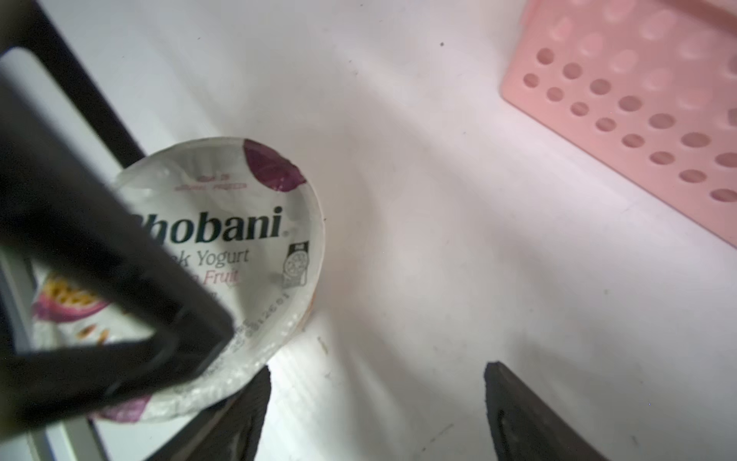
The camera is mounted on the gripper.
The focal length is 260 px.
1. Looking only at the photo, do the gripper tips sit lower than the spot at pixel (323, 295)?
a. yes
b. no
a. yes
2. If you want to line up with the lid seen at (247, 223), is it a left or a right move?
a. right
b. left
b. left
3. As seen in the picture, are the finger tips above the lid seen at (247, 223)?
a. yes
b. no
b. no
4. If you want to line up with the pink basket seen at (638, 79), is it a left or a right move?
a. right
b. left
a. right
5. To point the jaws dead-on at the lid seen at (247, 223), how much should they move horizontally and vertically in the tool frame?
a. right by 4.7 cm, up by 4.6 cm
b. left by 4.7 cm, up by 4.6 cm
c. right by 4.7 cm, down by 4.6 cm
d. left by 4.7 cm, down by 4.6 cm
b. left by 4.7 cm, up by 4.6 cm
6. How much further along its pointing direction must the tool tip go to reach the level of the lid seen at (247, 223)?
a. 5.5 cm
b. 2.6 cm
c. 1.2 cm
b. 2.6 cm
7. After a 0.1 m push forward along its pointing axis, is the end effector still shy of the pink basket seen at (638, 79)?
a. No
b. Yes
a. No
